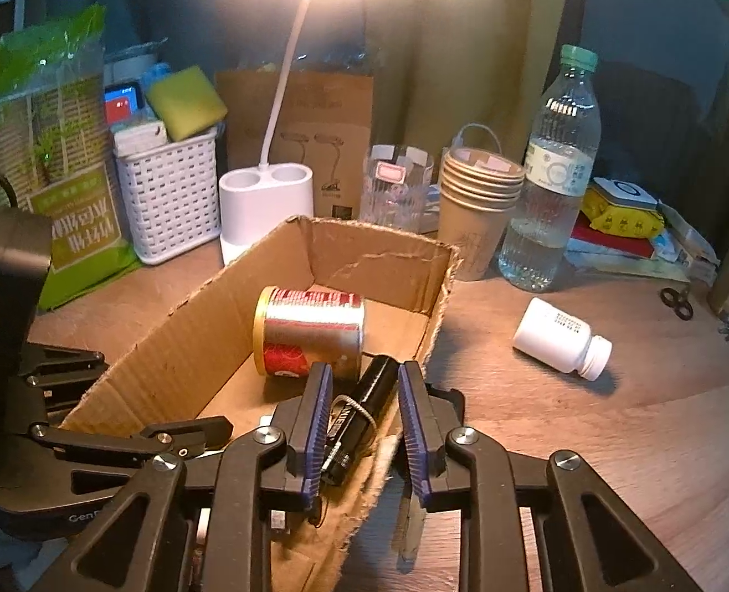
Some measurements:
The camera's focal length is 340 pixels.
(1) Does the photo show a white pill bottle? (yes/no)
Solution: yes
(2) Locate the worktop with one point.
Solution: 617,418
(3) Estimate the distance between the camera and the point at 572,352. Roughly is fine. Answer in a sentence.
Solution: From the lens, the point at 572,352 is about 0.21 m away.
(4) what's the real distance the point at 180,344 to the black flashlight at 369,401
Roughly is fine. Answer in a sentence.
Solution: From the point at 180,344 to the black flashlight at 369,401 it is 0.11 m.
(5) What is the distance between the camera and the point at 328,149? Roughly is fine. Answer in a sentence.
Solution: The estimated depth of the point at 328,149 from the camera is 0.32 m.
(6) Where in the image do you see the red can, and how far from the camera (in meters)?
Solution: 314,332, 0.18 m
